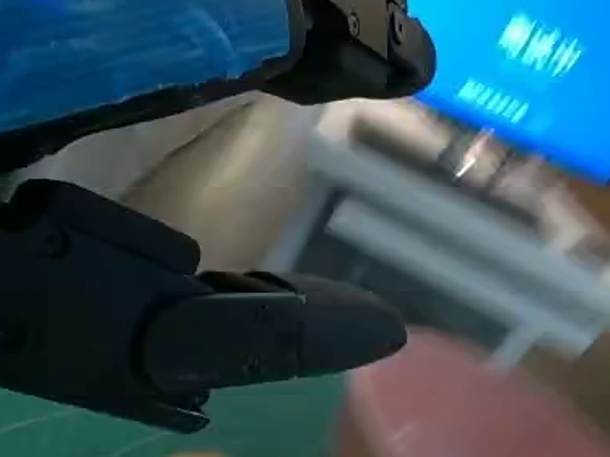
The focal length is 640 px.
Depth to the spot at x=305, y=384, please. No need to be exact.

50 cm.

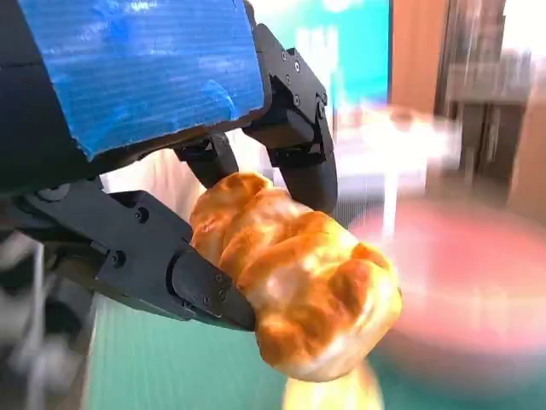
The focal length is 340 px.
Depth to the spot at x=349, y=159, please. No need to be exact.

100 cm.

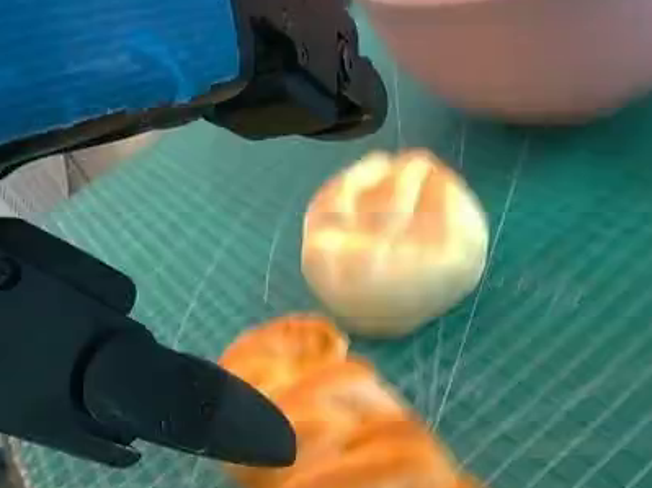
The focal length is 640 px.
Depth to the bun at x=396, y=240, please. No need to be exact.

25 cm.

